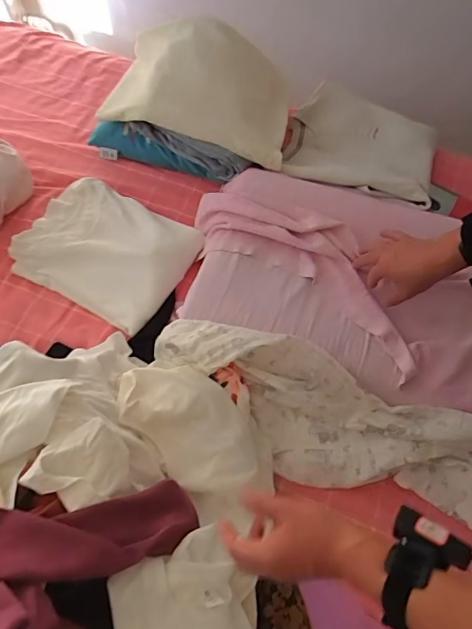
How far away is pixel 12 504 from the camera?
485 millimetres

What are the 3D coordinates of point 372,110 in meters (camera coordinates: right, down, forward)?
(0.340, -0.509, 1.073)

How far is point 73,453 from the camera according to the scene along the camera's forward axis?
0.528 meters

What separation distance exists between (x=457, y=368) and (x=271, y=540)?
436 mm

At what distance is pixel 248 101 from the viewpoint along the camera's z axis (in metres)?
0.946

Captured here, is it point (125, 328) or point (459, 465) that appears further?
point (125, 328)

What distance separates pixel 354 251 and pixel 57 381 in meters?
0.543

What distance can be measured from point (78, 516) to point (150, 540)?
8.9 centimetres

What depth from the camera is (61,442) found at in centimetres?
53.3

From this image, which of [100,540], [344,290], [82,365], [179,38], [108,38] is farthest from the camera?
[108,38]

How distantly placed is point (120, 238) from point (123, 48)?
1613 millimetres

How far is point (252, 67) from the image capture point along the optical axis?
938 mm

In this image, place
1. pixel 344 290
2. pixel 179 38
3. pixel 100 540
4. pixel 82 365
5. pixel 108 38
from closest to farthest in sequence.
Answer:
pixel 100 540 < pixel 82 365 < pixel 344 290 < pixel 179 38 < pixel 108 38

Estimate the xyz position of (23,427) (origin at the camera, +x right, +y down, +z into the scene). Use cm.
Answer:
(-26.1, 13.9, 52.8)

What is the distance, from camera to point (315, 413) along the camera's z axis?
0.724 m

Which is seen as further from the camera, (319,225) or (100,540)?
(319,225)

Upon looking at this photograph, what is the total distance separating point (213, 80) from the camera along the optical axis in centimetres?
90.8

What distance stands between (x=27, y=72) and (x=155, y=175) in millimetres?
554

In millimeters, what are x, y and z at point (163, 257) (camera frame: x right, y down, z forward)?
(-143, -112, 847)

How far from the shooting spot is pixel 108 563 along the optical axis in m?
0.477

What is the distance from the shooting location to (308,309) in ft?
2.443

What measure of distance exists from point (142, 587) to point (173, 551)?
0.176 ft

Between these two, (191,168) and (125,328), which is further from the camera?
(191,168)
